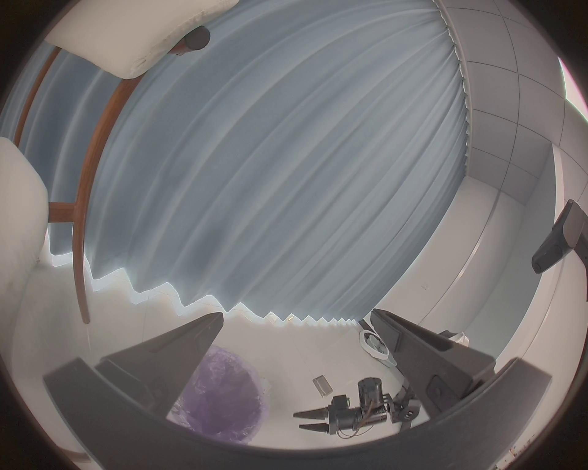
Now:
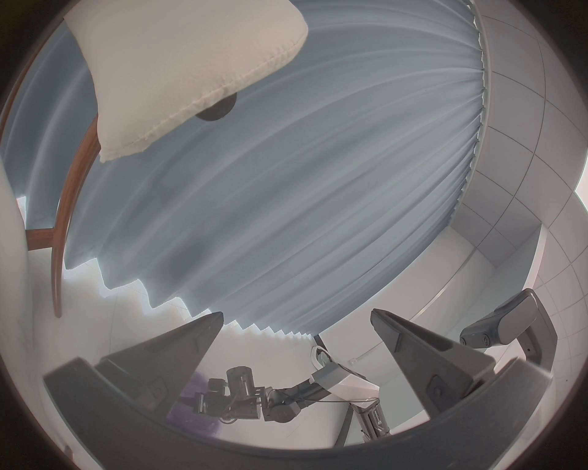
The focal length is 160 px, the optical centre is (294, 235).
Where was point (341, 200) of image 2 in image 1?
[343, 156]
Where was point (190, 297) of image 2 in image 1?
[221, 293]
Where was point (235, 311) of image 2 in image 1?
[268, 302]
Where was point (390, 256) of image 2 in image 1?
[415, 215]
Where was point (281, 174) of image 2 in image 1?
[276, 140]
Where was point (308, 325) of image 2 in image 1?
[349, 308]
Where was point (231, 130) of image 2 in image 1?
[219, 111]
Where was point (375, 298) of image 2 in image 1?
[414, 265]
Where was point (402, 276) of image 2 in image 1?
[434, 237]
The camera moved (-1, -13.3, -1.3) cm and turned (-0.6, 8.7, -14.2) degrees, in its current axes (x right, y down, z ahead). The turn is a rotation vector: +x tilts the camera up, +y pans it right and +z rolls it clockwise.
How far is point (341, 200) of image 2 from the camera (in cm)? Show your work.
Match in image 1: (343, 156)
Lens distortion: too large to triangulate
Depth by eye: about 61.9 cm
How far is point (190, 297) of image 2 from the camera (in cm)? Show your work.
Match in image 1: (221, 293)
Lens distortion: too large to triangulate
Depth by eye: about 66.4 cm
